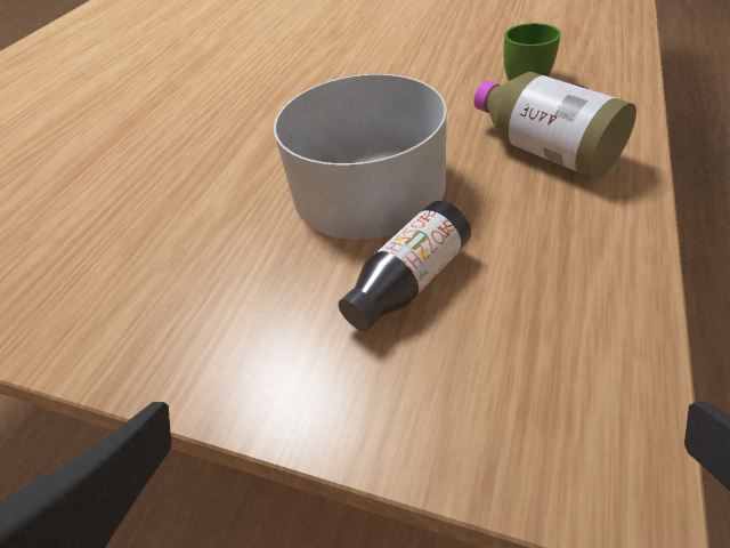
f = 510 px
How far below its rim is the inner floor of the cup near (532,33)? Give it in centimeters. around 5 cm
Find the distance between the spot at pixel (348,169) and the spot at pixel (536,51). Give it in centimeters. around 31 cm
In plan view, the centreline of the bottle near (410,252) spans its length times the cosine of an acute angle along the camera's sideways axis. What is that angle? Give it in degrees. around 49 deg
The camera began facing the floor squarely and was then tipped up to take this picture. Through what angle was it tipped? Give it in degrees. around 44 deg
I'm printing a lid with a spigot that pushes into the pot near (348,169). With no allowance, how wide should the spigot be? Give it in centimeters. around 15 cm
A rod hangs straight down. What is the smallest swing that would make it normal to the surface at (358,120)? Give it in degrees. around 89 deg
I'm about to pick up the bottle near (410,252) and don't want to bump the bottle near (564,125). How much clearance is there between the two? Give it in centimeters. around 13 cm
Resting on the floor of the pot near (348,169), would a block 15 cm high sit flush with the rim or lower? no
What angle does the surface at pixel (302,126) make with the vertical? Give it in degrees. around 0 deg
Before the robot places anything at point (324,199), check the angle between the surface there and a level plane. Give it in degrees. around 89 deg
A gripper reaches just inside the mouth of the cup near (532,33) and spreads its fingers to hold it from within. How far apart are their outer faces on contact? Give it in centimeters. around 6 cm
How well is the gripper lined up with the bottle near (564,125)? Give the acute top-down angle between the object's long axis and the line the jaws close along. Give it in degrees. around 48 deg
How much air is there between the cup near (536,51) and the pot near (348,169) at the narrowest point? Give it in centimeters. around 16 cm
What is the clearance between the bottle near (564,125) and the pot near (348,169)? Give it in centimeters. around 6 cm
